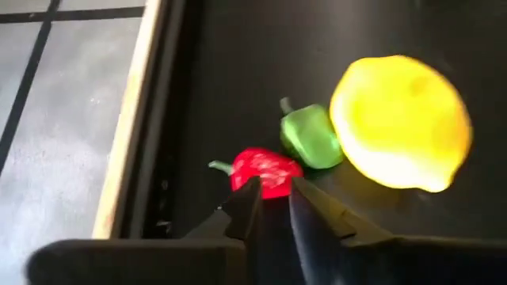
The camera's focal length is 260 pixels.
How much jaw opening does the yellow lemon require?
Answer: Around 6.3 cm across.
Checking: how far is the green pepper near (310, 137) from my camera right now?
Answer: Maybe 13.1 cm.
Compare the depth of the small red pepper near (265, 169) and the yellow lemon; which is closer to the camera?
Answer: The yellow lemon is in front.
